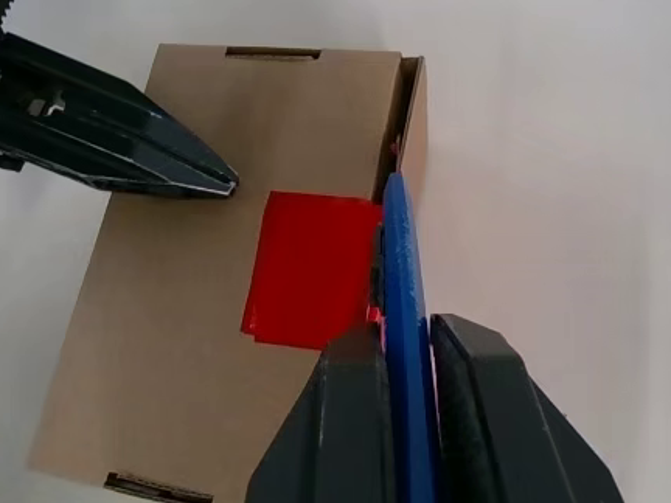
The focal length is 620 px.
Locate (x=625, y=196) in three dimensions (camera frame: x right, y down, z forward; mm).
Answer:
(106, -20, 218)

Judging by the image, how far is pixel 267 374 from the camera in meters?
0.160

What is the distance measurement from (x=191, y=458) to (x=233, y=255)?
55mm

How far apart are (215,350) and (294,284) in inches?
1.09

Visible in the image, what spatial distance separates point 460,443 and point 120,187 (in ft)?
0.479

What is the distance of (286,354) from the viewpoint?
16.0cm

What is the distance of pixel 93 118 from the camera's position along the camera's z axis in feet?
0.579

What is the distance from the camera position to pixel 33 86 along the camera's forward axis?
178 mm

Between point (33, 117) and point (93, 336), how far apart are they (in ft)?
0.207

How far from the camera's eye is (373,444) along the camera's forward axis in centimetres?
6.2

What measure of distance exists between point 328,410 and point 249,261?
108 mm

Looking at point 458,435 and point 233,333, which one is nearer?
point 458,435

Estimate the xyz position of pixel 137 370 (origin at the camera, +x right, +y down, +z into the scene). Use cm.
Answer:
(-5.5, 3.3, 17.0)

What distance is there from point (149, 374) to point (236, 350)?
0.026m

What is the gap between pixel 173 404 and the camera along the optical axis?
164 millimetres

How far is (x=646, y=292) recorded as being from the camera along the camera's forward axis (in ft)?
0.671

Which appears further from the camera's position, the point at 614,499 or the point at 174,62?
the point at 174,62

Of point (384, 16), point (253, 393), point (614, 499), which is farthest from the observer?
point (384, 16)

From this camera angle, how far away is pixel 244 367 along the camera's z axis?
6.38 inches

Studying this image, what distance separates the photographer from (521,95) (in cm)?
24.2

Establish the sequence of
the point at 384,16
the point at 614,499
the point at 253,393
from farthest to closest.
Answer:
the point at 384,16
the point at 253,393
the point at 614,499

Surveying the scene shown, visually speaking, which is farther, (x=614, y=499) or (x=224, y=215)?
(x=224, y=215)

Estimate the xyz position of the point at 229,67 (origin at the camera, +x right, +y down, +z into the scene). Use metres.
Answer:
(-0.033, -0.057, 0.196)
